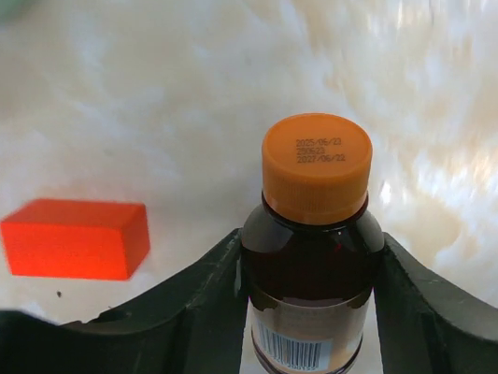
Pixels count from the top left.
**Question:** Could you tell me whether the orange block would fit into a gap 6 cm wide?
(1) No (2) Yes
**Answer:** 2

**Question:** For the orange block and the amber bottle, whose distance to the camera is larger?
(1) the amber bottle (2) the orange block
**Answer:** 2

